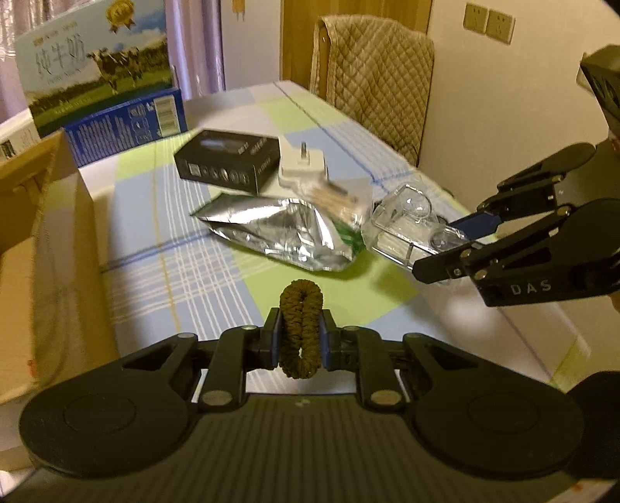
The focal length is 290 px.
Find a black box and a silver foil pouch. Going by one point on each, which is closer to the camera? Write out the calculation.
Black box: pixel (229, 159), depth ≈ 33.7 cm
Silver foil pouch: pixel (287, 229), depth ≈ 28.5 cm
Compare the depths: 28.5 < 33.7
Answer: silver foil pouch
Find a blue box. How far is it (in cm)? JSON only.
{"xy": [155, 116], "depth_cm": 42.0}
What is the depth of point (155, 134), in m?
0.45
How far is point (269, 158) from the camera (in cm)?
36.1
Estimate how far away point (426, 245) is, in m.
0.19
